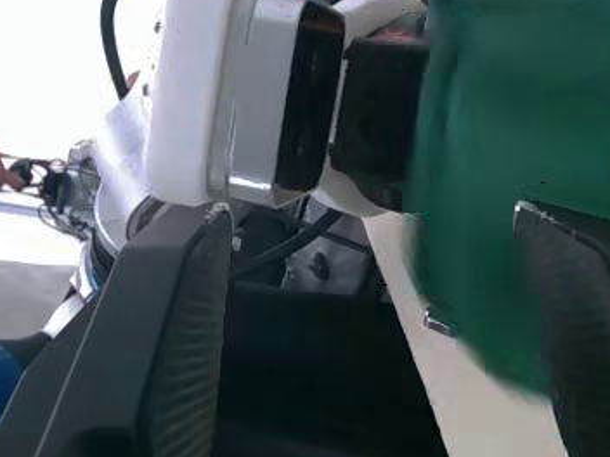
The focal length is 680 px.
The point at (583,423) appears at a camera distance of 3.1 inches.
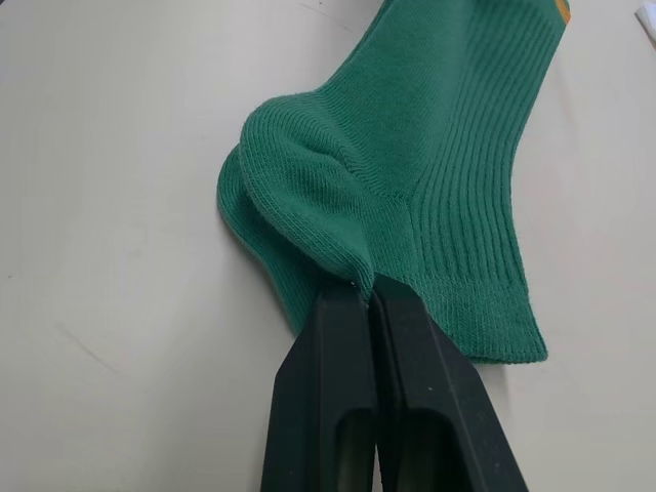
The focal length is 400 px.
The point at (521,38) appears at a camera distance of 6.5 inches.
